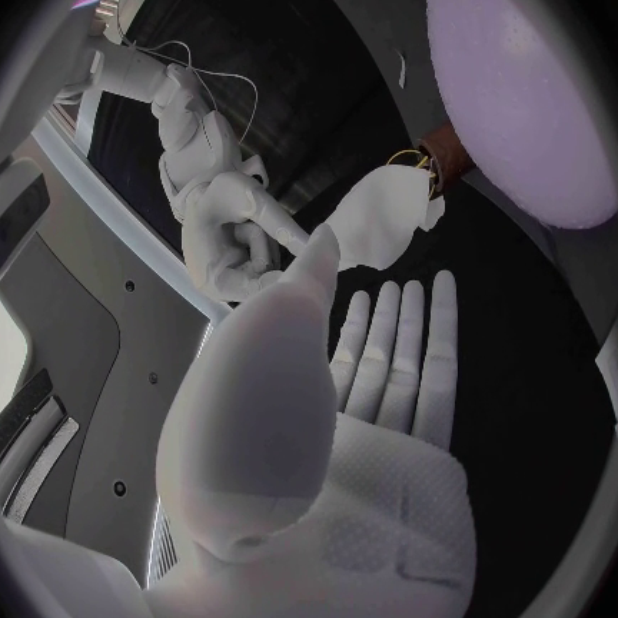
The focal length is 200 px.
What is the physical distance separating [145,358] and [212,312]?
684mm

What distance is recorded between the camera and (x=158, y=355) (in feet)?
3.567

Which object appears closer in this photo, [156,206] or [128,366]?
[128,366]

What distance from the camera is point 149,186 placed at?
105.6 centimetres

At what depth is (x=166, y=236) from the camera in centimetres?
133.4

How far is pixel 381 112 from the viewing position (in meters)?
0.734

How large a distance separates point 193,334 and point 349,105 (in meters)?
1.646

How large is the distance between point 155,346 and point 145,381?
0.211m

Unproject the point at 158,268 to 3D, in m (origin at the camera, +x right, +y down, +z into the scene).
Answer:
(-1.187, -0.273, 1.236)

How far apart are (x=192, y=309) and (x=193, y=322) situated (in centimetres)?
9.0

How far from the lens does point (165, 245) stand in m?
1.325

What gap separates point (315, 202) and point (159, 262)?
126.0 cm

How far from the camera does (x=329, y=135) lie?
91.3 centimetres

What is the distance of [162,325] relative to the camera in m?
1.173

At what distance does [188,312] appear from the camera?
54.70 inches

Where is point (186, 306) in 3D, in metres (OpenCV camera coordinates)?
(-0.999, -0.023, 1.391)

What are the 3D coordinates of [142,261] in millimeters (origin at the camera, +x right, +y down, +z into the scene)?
(-1269, -312, 1132)

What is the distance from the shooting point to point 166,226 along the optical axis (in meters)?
1.278

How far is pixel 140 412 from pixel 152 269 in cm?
85.9
